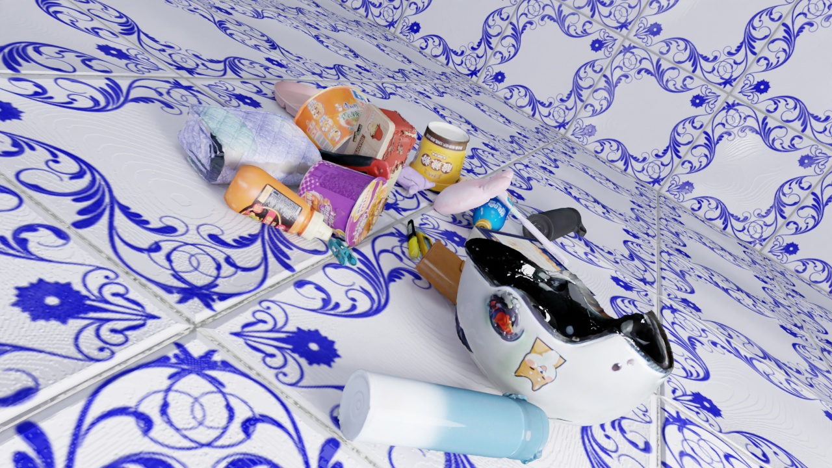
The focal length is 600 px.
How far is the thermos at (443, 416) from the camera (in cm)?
58.8
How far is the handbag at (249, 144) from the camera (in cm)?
89.9
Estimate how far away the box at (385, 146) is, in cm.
95.8
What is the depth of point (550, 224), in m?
1.306
